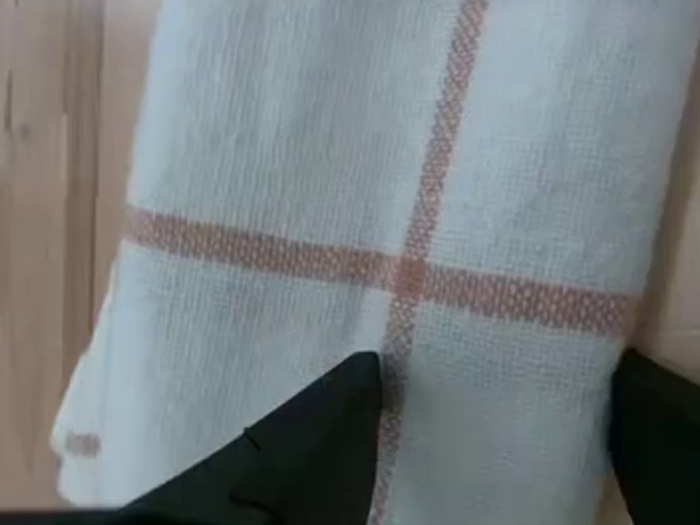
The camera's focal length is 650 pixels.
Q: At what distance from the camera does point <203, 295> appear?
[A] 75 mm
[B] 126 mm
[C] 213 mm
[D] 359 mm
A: B
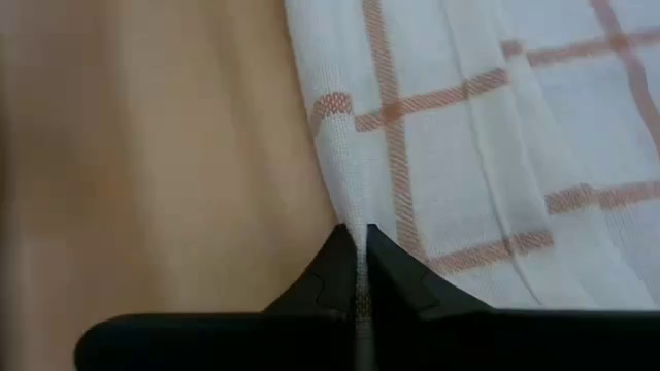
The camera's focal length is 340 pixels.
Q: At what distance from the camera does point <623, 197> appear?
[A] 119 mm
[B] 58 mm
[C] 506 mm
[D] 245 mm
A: A
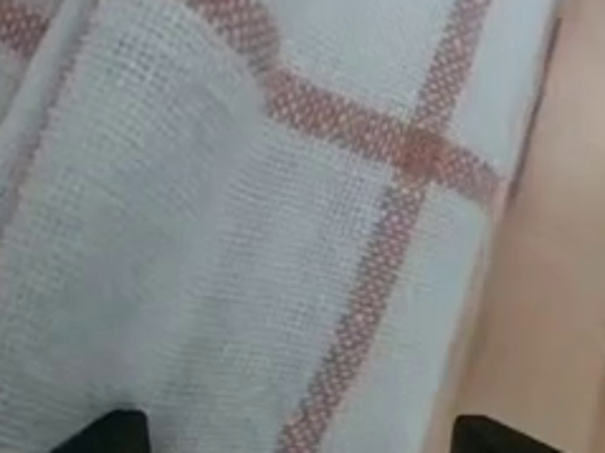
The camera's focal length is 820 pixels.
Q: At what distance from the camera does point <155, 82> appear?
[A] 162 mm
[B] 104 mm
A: B
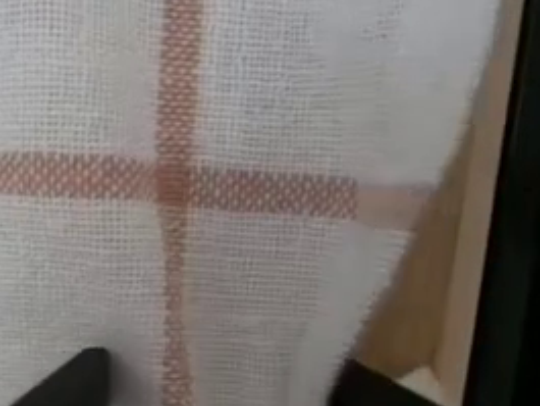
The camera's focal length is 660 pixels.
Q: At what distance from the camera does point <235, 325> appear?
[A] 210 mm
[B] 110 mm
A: B
